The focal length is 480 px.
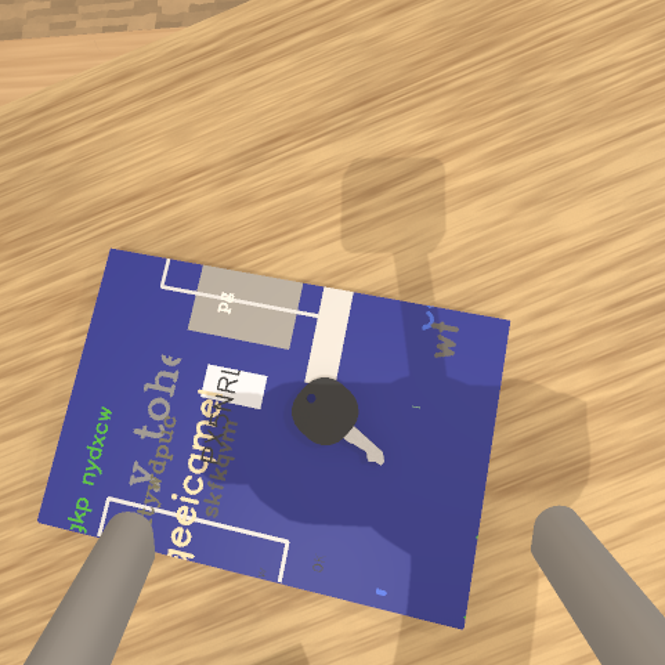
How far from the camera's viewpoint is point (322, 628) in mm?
206

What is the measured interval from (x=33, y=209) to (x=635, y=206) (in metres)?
0.29

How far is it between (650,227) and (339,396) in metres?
0.16

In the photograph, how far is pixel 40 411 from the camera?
0.22 metres

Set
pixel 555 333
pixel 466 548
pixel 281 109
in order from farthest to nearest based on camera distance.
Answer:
1. pixel 281 109
2. pixel 555 333
3. pixel 466 548

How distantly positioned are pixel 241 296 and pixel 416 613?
152 millimetres

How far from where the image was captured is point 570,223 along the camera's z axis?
0.23 metres

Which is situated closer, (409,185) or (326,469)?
(326,469)

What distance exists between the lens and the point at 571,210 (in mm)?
227

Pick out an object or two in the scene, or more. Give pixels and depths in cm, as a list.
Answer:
- key (331, 416): 20.5 cm
- book (237, 447): 20.8 cm

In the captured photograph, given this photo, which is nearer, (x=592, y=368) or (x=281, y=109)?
(x=592, y=368)

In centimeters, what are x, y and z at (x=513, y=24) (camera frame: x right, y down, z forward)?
(9.0, -15.4, 24.2)

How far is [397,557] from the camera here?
19.9 centimetres

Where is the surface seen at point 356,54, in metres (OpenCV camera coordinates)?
(0.012, -0.141, 0.243)

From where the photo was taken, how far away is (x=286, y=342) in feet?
0.70

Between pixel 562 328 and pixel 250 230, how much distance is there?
151mm

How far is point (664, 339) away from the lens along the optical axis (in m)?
0.22

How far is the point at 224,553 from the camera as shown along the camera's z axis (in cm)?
20.2
